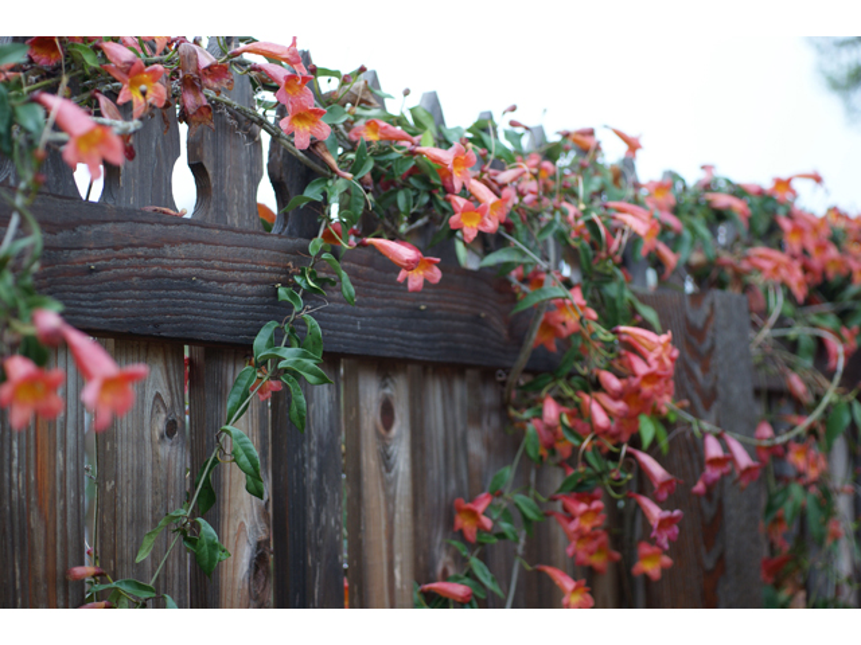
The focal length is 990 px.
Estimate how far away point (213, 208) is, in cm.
96.0
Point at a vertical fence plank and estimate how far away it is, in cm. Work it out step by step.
Pixel: (217, 367)
Opposite edges: (229, 36), (233, 605)
Span in pixels = √((233 − 229)² + (605 − 36)²) = 569 px
True span ≈ 55.7 cm
Depth = focal length × true span / span in pixels = 990 × 55.7 / 569 = 96.9 cm
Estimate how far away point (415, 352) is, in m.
1.10
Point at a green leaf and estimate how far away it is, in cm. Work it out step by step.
Pixel: (246, 460)
Opposite edges: (232, 426), (261, 499)
Span in pixels = √((261 − 232)² + (499 − 426)²) = 79 px
True span ≈ 6.7 cm
Depth = focal length × true span / span in pixels = 990 × 6.7 / 79 = 84.0 cm
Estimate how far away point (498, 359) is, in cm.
120.1
